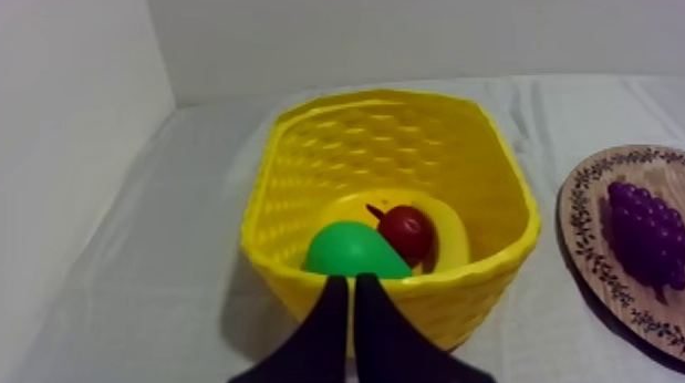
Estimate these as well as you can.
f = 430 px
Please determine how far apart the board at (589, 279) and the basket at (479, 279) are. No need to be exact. 16 centimetres
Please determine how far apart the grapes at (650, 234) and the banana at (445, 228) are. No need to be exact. 19 centimetres
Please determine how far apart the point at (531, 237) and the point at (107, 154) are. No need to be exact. 53 centimetres
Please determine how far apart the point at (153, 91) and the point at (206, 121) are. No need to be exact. 11 centimetres
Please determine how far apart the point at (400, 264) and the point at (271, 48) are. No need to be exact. 48 centimetres
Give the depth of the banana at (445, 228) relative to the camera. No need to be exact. 38 centimetres
